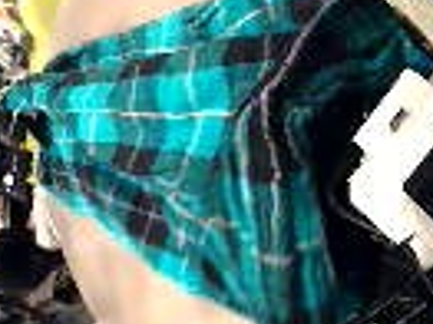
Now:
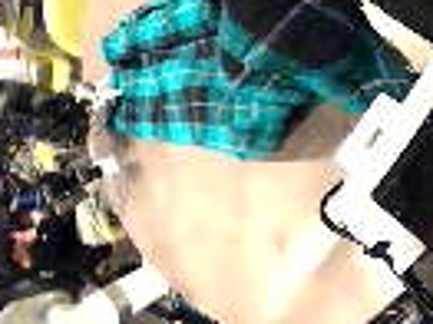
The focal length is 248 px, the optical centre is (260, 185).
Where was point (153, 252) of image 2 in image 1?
out of view
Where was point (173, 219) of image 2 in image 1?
[138, 323]
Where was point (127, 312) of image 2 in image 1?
out of view
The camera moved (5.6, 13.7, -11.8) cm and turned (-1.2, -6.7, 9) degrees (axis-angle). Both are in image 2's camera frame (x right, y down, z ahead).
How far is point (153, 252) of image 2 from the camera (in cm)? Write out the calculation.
Match in image 1: out of view, so can't triangulate
Depth by eye ≈ 50.4 cm
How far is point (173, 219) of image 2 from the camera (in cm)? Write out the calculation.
Match in image 1: (138, 323)
Lens distortion: too large to triangulate
Depth by eye ≈ 42.3 cm
